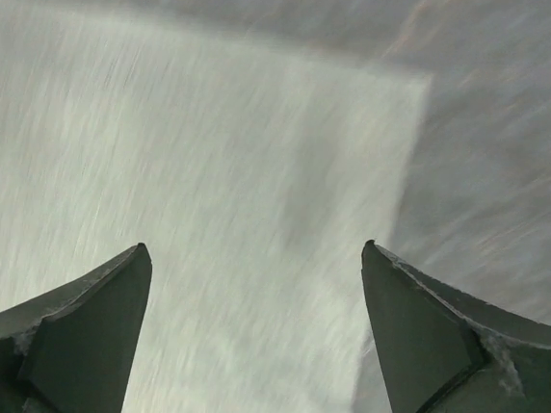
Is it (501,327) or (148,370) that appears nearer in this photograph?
(501,327)

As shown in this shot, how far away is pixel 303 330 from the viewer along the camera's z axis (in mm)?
285

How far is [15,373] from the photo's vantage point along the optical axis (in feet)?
0.22

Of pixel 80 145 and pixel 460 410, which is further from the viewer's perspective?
pixel 80 145

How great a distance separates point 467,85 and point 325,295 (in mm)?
174

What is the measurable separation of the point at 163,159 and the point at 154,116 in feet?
0.10

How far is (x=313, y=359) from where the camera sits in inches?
11.21

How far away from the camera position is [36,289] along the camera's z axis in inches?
11.08

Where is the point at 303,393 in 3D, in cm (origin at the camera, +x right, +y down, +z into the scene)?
(1.9, 12.8, 28.5)

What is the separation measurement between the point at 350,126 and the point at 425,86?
0.192 feet

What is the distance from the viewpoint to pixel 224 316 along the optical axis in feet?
0.93

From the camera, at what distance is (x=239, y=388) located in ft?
0.93

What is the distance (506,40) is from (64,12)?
0.31 m

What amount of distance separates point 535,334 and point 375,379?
234mm

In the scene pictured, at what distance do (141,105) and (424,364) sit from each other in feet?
0.82

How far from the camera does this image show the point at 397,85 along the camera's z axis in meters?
0.29

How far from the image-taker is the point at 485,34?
11.39 inches

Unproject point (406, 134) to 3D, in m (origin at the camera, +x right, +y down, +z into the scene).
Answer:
(0.089, -0.049, 0.287)

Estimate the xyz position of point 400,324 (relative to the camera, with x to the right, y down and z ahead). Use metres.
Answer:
(0.033, 0.031, 0.110)

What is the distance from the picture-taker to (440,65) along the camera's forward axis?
0.29 m
